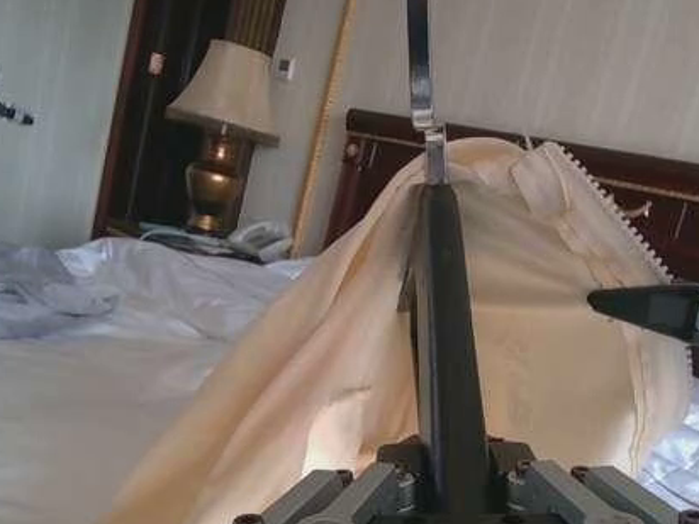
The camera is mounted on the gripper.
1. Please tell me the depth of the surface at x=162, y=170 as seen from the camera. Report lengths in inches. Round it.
roughly 148 inches
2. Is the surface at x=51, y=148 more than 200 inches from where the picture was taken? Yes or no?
no
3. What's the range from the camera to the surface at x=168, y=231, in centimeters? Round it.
roughly 249 centimeters
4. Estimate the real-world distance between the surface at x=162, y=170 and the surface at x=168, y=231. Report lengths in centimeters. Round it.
roughly 138 centimeters
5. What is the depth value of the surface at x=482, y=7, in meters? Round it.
roughly 2.20 meters
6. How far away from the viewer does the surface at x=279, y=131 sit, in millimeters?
roughly 2795 millimeters
